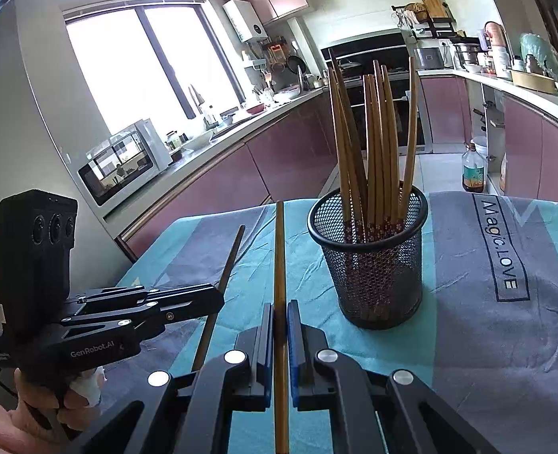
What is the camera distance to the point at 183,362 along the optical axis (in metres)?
0.23

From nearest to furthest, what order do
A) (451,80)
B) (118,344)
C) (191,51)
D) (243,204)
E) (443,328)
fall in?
1. (118,344)
2. (443,328)
3. (243,204)
4. (451,80)
5. (191,51)

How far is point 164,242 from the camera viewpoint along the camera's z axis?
1.703 feet

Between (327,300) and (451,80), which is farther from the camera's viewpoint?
(451,80)

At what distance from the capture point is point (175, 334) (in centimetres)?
27.0

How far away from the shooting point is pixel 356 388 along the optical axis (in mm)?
59

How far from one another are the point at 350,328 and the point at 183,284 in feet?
0.87

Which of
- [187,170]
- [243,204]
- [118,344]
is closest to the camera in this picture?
[118,344]

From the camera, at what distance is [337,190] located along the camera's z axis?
20.8 centimetres

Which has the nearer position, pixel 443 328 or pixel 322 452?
pixel 322 452

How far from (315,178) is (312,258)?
1.61m

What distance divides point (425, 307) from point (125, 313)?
231 millimetres

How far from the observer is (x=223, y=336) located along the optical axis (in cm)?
24.4

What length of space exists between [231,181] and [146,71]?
122.3 cm

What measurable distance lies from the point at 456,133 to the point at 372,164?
231.2cm

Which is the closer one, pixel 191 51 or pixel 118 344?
pixel 118 344

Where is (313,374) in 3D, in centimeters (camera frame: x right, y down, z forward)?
(1.2, 4.9, 7.1)

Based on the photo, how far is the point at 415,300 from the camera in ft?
0.59

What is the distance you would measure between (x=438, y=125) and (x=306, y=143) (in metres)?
1.28

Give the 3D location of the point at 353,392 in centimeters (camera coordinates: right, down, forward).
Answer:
(2.2, 4.8, 5.8)

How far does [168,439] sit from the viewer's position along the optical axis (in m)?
0.05

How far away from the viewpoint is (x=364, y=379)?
0.206 feet

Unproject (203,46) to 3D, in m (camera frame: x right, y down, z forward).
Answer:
(-0.703, -1.735, 1.779)
